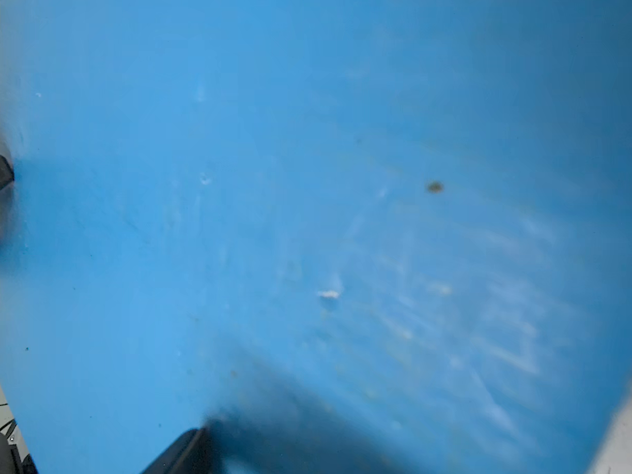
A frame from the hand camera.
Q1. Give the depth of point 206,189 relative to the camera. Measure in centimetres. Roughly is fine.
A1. Approx. 8 centimetres.

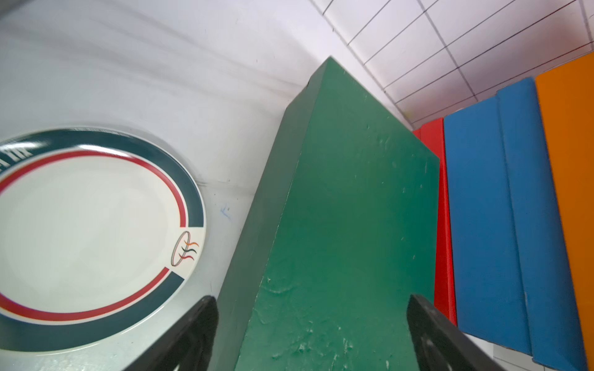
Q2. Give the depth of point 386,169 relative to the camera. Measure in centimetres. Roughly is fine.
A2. Approx. 27 centimetres.

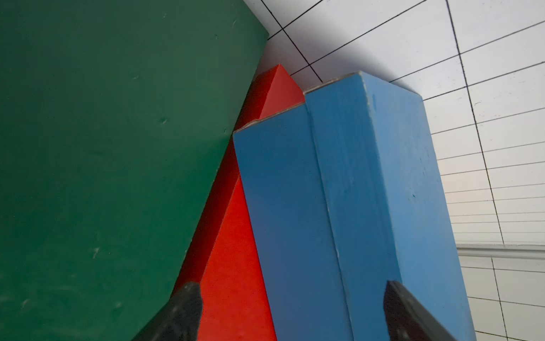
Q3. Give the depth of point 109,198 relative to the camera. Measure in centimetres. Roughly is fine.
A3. Approx. 15 centimetres.

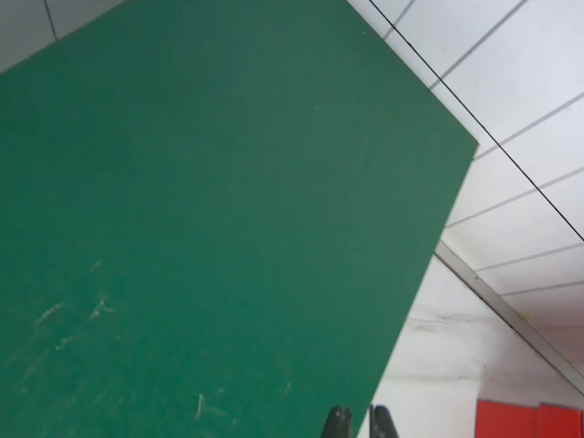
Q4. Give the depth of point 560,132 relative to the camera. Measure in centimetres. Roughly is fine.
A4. Approx. 26 centimetres.

